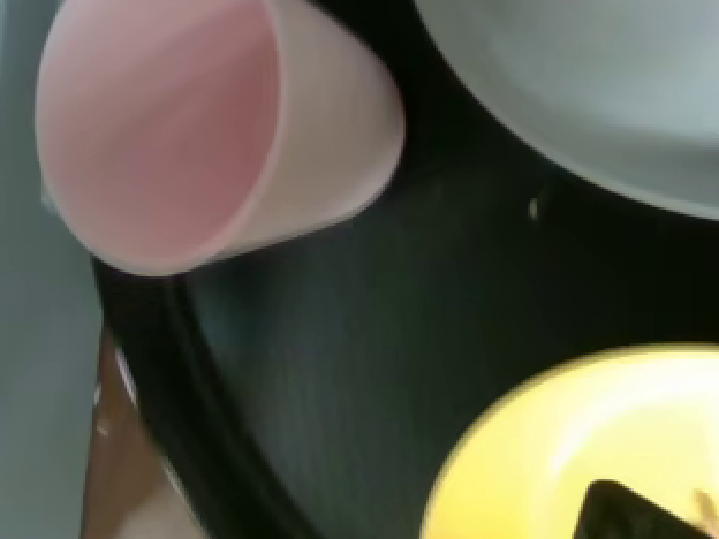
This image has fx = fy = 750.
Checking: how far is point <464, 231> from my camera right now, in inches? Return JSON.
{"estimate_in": 8.8}

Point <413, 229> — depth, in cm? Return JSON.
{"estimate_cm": 23.1}

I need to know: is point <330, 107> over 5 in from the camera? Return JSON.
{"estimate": true}

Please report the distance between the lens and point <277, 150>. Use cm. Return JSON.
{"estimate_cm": 15.0}

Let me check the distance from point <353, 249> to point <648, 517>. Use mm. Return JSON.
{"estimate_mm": 161}

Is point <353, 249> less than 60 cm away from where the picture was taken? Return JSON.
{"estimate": true}

